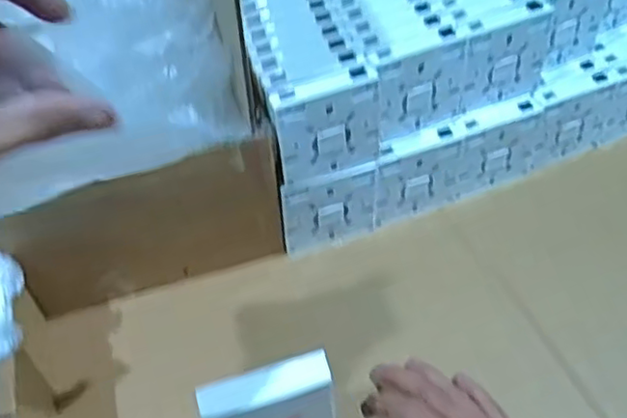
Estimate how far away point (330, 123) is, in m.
0.487
